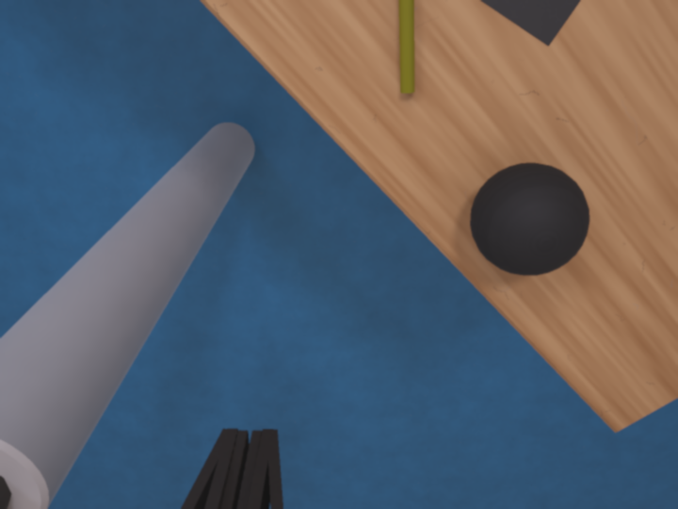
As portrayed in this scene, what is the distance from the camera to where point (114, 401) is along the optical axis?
124.2 centimetres

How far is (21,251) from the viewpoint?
3.514 feet

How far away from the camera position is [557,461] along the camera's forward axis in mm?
1296

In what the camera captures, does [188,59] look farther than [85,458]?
No

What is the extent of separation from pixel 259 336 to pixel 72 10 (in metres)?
0.694

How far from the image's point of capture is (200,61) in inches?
35.48

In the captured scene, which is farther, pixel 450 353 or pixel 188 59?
pixel 450 353

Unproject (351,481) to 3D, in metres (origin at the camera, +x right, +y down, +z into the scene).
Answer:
(0.032, 0.572, 1.343)

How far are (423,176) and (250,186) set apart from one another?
31.20 inches

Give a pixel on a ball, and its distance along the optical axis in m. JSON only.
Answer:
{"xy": [529, 219], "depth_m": 0.199}

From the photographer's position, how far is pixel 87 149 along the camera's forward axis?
97.4cm

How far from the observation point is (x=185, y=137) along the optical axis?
3.148ft

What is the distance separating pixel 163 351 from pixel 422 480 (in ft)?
2.337

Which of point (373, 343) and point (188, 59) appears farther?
point (373, 343)

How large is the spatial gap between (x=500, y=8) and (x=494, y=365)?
41.71 inches

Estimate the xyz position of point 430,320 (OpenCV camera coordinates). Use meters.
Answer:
(0.194, 0.138, 1.122)

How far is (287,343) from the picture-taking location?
1.158 metres

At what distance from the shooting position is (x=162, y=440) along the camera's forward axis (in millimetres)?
1295
